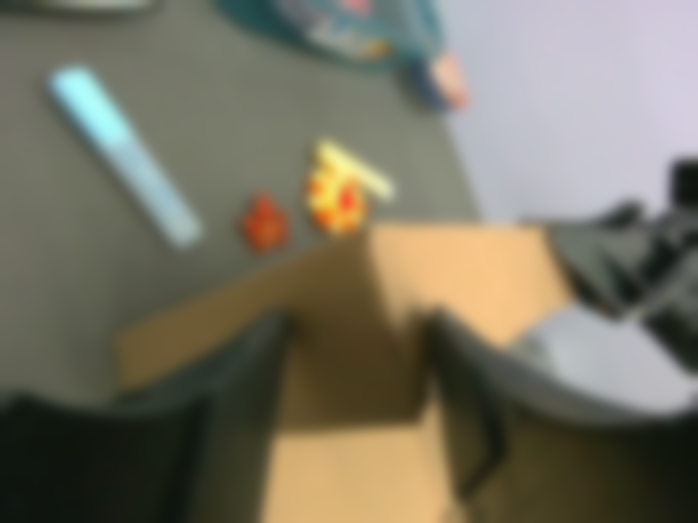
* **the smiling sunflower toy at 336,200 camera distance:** 39.4 centimetres
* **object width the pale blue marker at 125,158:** 2.3 centimetres
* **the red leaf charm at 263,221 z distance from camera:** 33.2 centimetres
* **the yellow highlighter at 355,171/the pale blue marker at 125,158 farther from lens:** The yellow highlighter
